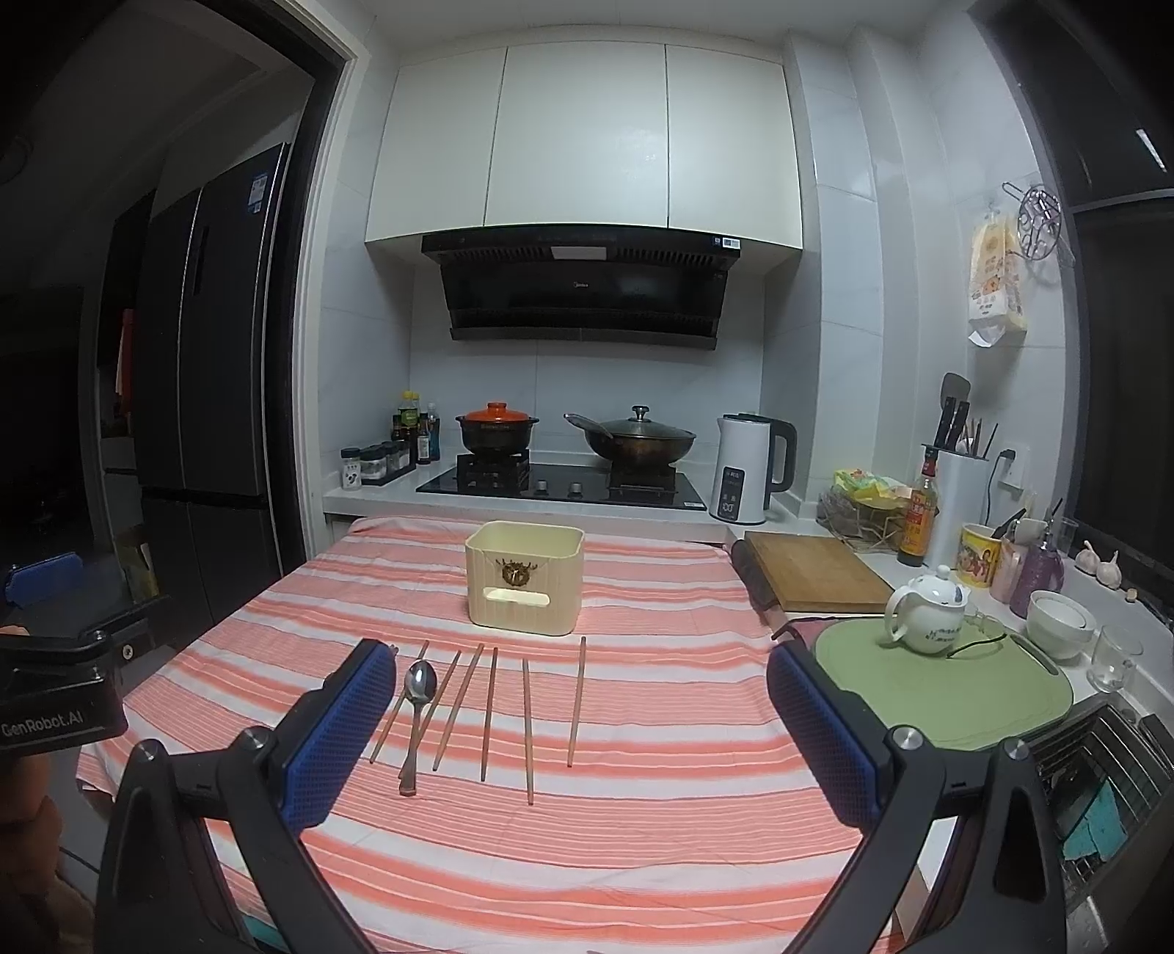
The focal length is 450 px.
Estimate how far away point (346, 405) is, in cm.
114.6
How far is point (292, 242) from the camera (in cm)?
81.7
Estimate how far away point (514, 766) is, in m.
0.388
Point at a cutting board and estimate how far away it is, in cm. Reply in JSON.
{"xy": [813, 574], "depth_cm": 66.7}
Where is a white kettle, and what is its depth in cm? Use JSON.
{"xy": [743, 481], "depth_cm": 96.2}
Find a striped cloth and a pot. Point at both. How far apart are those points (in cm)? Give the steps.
Striped cloth: pixel (690, 829), depth ≈ 31.3 cm
Pot: pixel (637, 442), depth ≈ 114.0 cm
Gap in the image plane ≈ 45.2 cm
Depth gap = 114.0 - 31.3 = 82.7 cm
Straight-line distance = √(gap in the image plane² + depth gap²) = √(45.2² + 82.7²) = 94.2 cm
